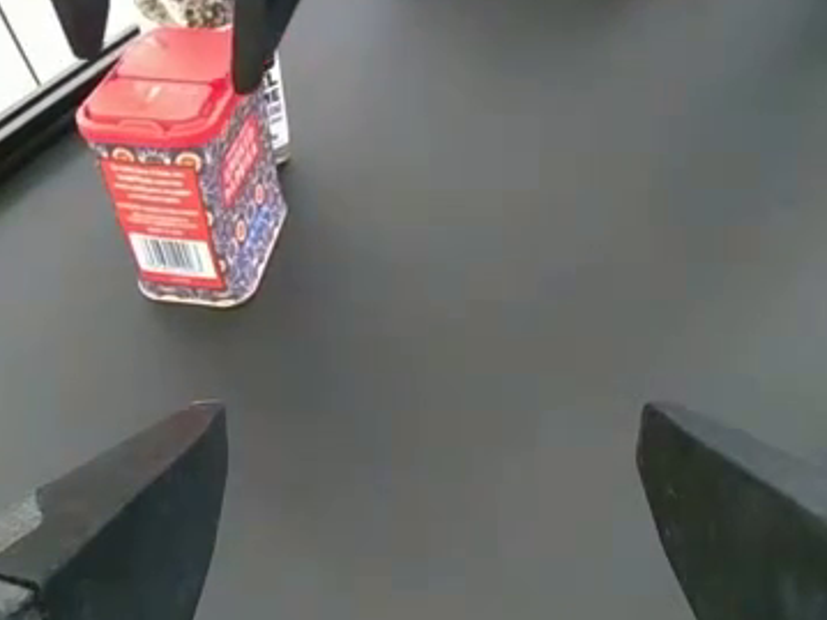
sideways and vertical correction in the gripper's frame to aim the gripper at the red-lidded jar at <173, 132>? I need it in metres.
0.068m left, 0.030m up
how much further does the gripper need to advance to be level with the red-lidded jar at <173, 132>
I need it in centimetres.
about 13.8cm
